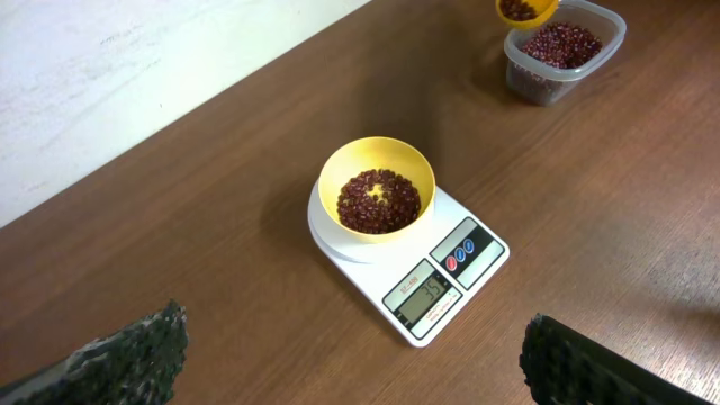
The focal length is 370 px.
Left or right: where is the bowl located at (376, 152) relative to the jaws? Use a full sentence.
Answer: Compared with the jaws, the bowl located at (376, 152) is off to the right.
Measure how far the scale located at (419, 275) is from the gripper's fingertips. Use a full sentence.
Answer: Measured at the fingertips, my distance to the scale is 12.0 inches.
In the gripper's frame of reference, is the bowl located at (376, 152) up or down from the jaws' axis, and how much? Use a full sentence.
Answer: For the arm to point straight at the bowl located at (376, 152), its up/down shift in the gripper's own frame is 2.4 inches down.
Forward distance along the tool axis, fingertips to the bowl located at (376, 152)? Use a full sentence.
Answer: The approach depth from the fingertips to the bowl located at (376, 152) is about 13.0 inches.
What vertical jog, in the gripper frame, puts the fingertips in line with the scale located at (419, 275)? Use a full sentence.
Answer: The up/down offset of the scale located at (419, 275) from the tool axis, in the gripper's frame, is 6.6 inches down.
